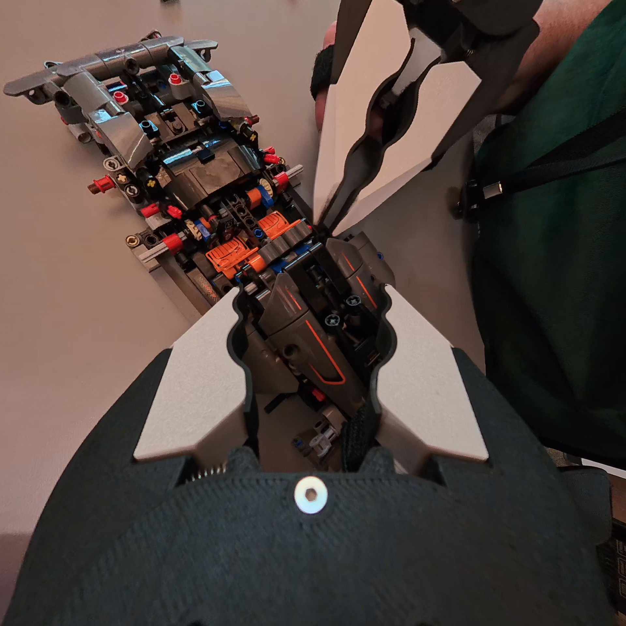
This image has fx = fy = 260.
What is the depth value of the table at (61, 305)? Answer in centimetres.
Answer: 15 cm.
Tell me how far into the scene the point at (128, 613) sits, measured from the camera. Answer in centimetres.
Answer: 4 cm.
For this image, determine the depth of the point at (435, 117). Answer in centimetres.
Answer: 13 cm.
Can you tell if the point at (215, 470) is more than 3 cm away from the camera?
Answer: Yes.
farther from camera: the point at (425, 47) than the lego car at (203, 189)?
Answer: Yes.
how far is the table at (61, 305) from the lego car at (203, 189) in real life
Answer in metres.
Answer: 0.10 m.
